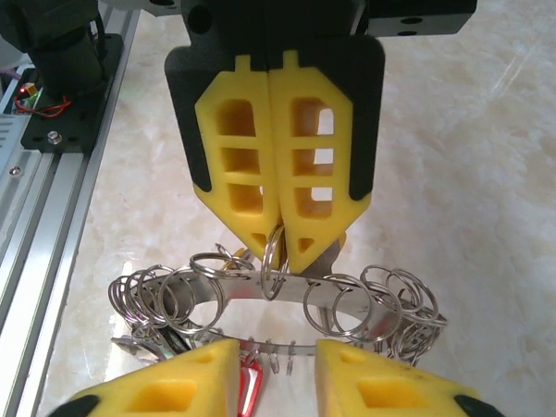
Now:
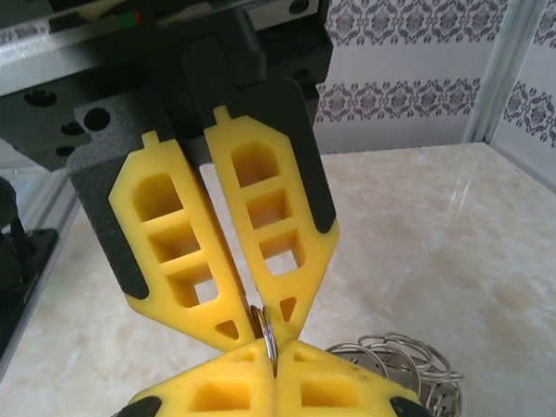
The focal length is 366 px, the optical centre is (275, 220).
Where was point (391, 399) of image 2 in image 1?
on the gripper
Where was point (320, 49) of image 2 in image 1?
moved
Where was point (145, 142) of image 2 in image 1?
moved
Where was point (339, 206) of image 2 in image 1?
[404, 46]
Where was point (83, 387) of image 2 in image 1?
[172, 172]
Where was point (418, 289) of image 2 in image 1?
[470, 131]
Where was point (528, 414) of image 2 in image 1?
[544, 234]
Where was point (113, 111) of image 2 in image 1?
moved
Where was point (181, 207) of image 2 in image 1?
moved
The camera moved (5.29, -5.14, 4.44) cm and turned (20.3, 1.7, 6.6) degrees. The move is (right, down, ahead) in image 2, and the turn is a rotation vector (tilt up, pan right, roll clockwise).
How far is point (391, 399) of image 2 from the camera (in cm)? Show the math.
Same point in image 1: it moves with the camera, so can't triangulate
Depth ≈ 6.2 cm
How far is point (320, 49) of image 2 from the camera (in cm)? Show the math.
Same point in image 1: it moved, so can't triangulate
Depth ≈ 11.3 cm
